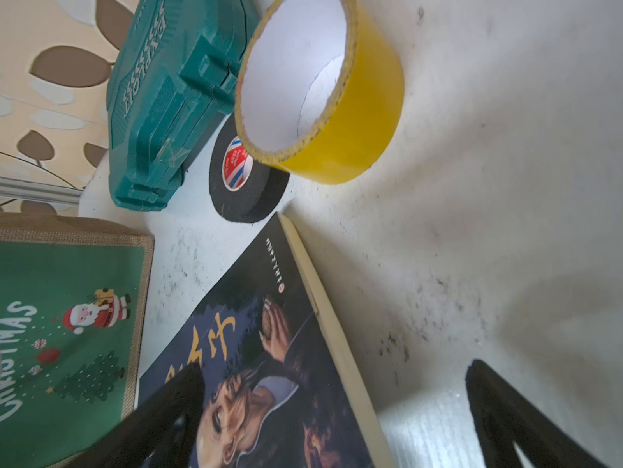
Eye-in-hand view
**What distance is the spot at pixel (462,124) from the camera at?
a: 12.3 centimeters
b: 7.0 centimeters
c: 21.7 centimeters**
a

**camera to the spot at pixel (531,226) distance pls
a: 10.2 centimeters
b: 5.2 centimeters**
a

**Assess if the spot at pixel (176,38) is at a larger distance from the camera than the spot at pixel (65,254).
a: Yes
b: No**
b

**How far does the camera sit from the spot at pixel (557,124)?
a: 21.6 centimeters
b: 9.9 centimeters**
b

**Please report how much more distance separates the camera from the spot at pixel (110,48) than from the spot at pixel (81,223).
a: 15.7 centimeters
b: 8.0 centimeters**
b

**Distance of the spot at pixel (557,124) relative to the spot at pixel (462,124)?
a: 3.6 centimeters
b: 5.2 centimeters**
a

